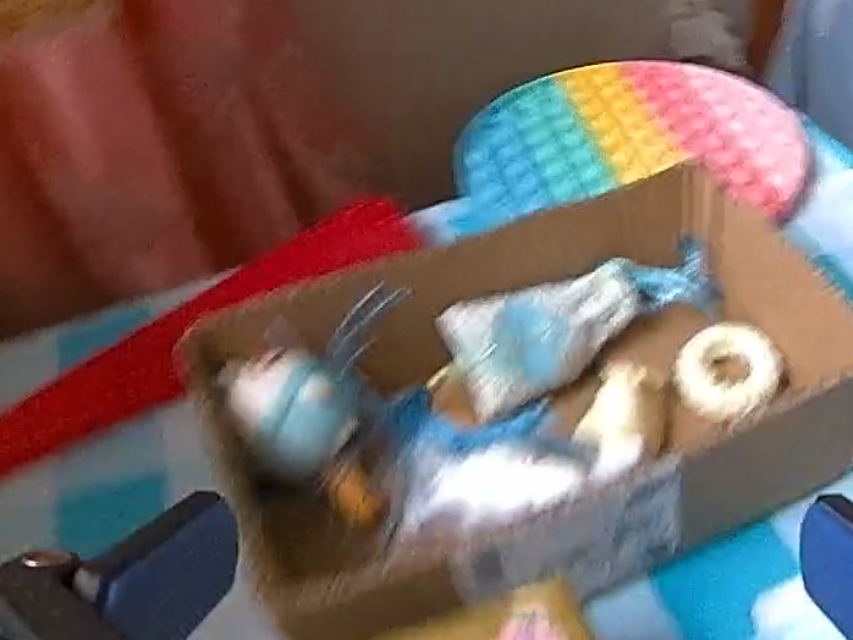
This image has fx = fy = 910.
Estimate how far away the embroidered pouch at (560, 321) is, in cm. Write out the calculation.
Physical span ≈ 12.2 cm
Edge pixels: (455, 370), (704, 257)
Apparent span = √((704 - 455)² + (370 - 257)²) = 273 px
Distance = focal length · physical span / apparent span = 910 · 12.2 / 273 = 40.7 cm
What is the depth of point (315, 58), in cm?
112.6
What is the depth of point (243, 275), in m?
0.45
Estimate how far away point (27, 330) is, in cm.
59.7
